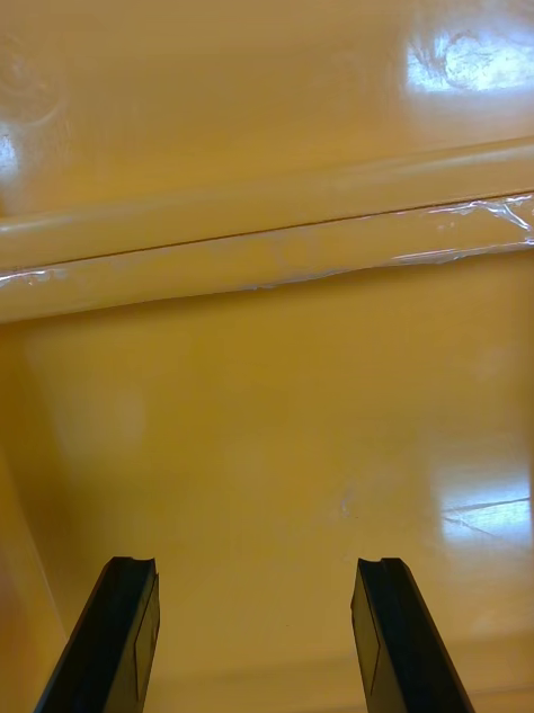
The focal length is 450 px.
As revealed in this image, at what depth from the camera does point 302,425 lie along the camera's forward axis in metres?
0.218

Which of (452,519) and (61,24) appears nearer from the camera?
(61,24)

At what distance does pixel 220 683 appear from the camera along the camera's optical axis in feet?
0.854

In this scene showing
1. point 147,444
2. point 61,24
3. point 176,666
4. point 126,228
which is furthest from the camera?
point 176,666

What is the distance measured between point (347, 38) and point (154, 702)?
35.8 centimetres

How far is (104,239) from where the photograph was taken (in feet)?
0.429

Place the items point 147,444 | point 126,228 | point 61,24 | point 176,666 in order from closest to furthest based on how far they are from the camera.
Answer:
point 126,228 → point 61,24 → point 147,444 → point 176,666

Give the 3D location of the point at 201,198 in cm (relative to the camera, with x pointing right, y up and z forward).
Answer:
(-1.9, 4.6, 12.9)

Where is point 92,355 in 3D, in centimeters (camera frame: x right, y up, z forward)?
(-8.1, 0.0, 20.6)

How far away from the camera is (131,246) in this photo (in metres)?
0.132

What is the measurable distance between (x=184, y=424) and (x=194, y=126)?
133mm

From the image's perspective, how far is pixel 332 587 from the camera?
24.5 centimetres

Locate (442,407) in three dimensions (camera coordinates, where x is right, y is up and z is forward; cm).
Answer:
(8.5, -2.5, 21.8)

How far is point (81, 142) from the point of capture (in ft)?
0.594

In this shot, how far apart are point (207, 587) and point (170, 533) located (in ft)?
0.130

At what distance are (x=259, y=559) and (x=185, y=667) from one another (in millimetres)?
87

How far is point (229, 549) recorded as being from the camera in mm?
236

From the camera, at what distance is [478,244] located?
13.7 centimetres

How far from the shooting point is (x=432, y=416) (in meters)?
0.219

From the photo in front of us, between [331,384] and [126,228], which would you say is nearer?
[126,228]

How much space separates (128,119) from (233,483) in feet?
0.567

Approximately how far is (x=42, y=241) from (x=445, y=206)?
120 mm

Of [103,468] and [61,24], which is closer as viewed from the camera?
[61,24]
